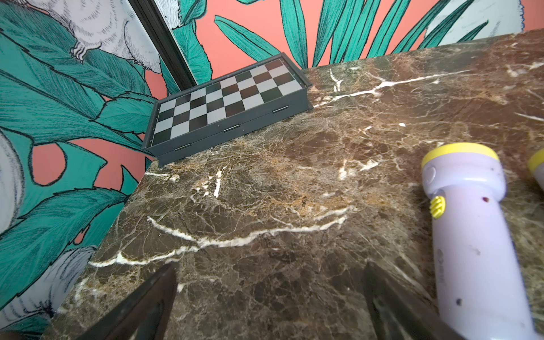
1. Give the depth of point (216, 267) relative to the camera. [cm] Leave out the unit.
17.7
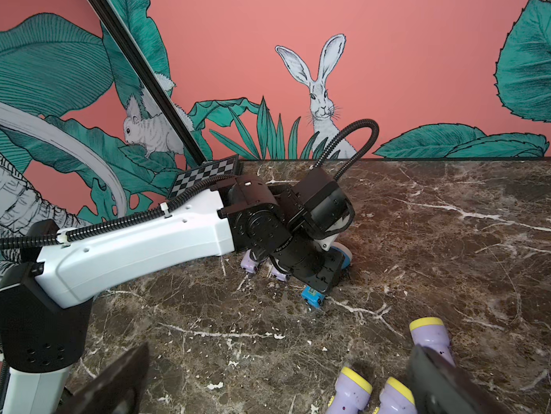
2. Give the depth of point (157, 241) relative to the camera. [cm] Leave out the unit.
26.5
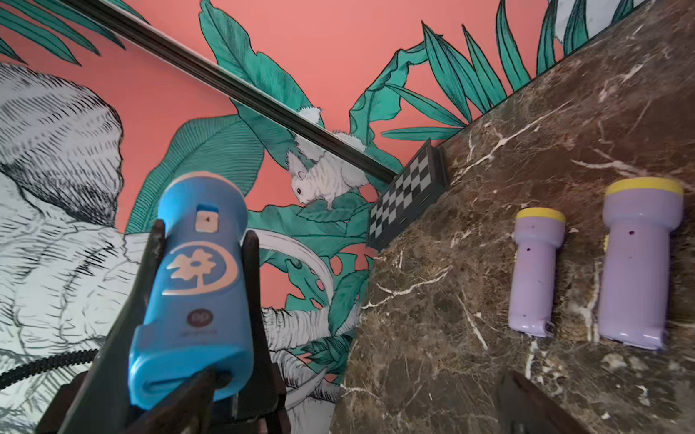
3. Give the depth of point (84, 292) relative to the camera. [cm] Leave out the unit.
51.8
